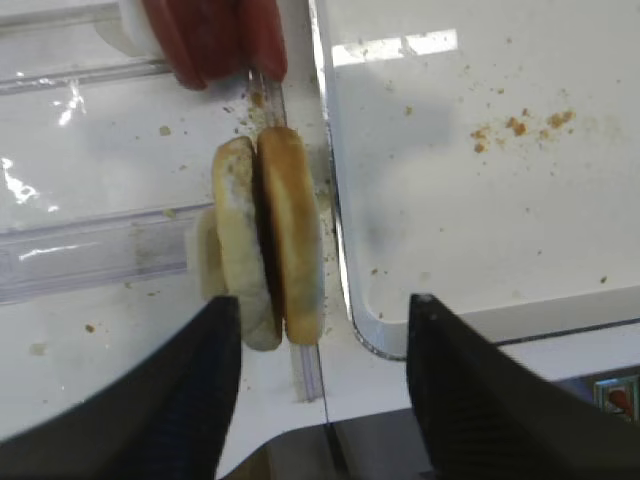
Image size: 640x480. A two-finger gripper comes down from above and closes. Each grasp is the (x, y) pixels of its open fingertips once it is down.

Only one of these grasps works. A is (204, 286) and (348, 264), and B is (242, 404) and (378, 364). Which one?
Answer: A

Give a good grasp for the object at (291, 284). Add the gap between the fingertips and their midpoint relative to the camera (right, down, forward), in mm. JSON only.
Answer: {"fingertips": [[199, 253], [346, 227]], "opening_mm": 59, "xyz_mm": [-19, 9, 195]}

